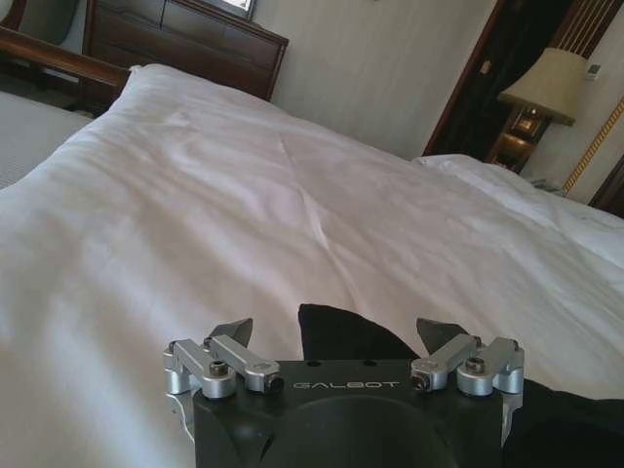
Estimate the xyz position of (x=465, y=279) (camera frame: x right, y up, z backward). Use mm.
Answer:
(189, -50, -480)

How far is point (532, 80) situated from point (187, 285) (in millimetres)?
2381

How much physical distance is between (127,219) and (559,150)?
2550 millimetres

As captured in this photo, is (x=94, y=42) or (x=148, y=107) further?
(x=94, y=42)

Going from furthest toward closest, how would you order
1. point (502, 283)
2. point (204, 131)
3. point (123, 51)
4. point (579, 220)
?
point (123, 51) > point (579, 220) > point (204, 131) > point (502, 283)

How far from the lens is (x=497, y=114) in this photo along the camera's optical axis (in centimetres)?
328.0

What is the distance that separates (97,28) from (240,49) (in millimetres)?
820

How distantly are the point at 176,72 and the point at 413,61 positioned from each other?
2584 millimetres

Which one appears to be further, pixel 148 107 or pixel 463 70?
pixel 463 70

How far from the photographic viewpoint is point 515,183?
1.430m

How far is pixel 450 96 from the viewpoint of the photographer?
3.316 meters

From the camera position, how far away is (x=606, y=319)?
54.0 cm

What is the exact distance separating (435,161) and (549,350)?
4.257 feet

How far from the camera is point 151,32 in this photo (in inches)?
90.14

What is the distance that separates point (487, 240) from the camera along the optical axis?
2.251 ft

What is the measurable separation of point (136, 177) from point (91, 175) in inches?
1.86

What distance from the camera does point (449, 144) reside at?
340.9cm

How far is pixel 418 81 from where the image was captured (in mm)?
3250

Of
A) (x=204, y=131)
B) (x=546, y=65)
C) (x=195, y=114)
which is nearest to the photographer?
(x=204, y=131)

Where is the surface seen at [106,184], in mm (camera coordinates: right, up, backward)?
(-201, 53, -371)

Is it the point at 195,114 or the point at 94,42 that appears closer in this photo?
the point at 195,114

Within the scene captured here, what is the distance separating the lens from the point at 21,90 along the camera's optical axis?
2330 mm

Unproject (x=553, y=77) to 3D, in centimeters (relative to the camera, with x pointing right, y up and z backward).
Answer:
(125.7, 85.4, -200.8)
